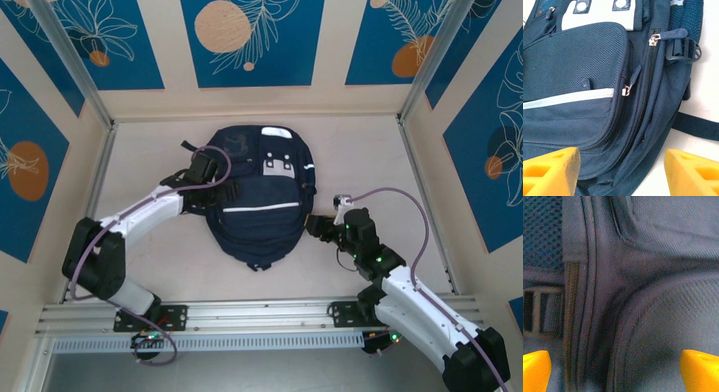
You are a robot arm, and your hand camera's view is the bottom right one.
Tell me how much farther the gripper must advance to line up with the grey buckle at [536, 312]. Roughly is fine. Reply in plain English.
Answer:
Counting only the direction the gripper points, the grey buckle at [536, 312] is ahead of the jaw tips by 28 mm.
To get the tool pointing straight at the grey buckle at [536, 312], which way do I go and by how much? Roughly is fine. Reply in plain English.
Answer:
Aligning the claw with the grey buckle at [536, 312] in the gripper frame takes 54 mm to the left and 13 mm up.
